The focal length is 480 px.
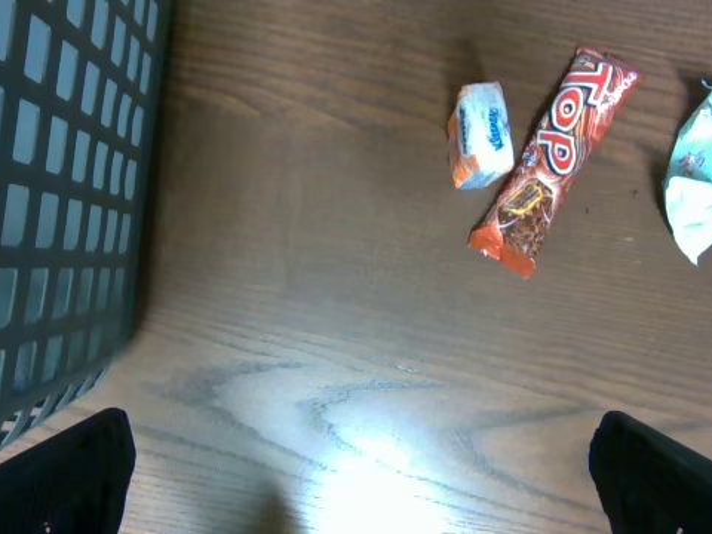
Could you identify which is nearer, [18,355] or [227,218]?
[18,355]

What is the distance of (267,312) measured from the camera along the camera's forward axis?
36.7 cm

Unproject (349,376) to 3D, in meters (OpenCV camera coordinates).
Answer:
(-0.005, 0.082, 0.363)

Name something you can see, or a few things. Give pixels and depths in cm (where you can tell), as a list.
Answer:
- small orange-and-white packet (482,134): 28.7 cm
- red candy bar (555,156): 33.8 cm
- dark mesh basket (14,223)

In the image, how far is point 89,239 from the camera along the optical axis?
10.80 inches

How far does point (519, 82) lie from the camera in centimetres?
36.1

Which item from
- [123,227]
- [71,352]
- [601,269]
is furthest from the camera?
[601,269]

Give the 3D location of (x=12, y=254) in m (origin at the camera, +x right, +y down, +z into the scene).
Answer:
(-0.146, -0.005, 0.204)

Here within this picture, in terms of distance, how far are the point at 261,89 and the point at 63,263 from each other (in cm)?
19.8

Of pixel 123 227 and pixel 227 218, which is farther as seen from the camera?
pixel 227 218

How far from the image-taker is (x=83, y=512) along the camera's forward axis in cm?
8.5

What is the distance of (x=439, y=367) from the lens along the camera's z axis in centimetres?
36.1

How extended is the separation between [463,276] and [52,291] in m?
0.262

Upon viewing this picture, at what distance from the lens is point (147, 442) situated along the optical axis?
369mm

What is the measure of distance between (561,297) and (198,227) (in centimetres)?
27.9

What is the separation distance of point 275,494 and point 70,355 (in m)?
0.184

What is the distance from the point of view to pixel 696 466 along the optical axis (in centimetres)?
6.9

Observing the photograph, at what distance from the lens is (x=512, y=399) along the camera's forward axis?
0.358 m
